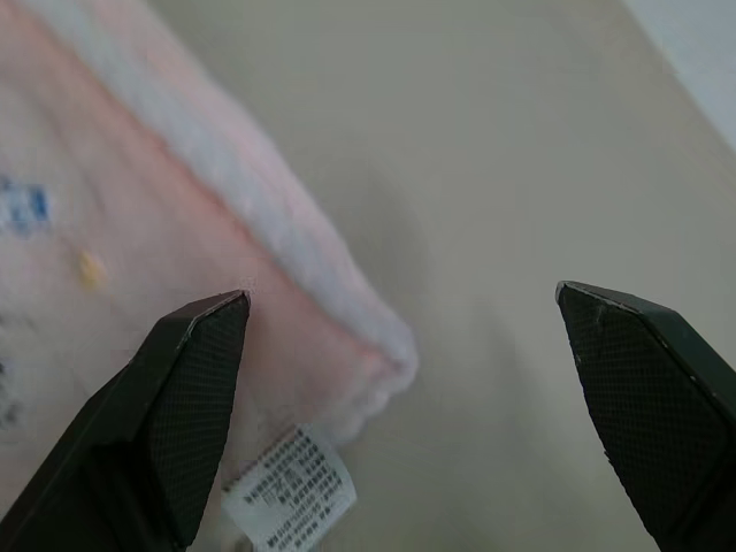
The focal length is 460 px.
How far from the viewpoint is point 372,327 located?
0.125 metres

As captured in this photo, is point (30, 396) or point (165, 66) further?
point (165, 66)

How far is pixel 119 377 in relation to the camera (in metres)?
0.065

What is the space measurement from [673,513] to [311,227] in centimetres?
9.8

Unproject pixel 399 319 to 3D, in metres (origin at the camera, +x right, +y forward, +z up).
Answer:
(0.011, 0.133, -0.013)

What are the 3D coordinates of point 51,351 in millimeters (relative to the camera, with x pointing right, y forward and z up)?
(-60, 87, -15)

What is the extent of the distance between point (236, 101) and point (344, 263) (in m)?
0.057

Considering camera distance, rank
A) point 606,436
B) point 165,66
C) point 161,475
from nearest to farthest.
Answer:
point 161,475 → point 606,436 → point 165,66

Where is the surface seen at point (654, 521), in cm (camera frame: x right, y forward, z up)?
(4.4, 6.8, -3.8)

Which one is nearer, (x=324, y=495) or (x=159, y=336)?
(x=159, y=336)

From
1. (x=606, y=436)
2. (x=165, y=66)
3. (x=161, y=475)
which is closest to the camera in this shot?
(x=161, y=475)

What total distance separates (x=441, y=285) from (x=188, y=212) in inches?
3.23

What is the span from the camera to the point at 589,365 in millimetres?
89

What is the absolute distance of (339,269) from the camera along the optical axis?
0.127 metres

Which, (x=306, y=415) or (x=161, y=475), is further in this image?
(x=306, y=415)

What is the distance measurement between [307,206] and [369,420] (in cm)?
6.1

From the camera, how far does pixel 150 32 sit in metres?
0.125

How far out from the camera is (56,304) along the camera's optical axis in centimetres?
9.0

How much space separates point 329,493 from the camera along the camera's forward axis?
103 mm

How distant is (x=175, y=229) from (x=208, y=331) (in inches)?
1.56

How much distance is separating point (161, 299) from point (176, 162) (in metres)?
0.036

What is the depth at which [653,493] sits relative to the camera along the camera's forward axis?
6.9 cm

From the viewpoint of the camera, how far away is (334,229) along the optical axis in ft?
0.436
